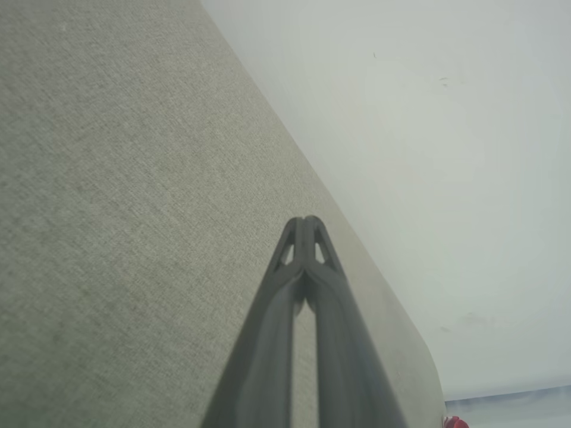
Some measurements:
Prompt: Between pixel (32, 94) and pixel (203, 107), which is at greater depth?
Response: Pixel (203, 107)

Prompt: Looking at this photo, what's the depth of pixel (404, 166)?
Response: Approx. 61.3 cm

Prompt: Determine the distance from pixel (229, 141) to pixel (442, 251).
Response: Approx. 65.3 cm

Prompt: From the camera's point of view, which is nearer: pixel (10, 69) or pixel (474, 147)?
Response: Pixel (10, 69)

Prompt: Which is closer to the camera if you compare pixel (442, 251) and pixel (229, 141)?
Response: Pixel (229, 141)

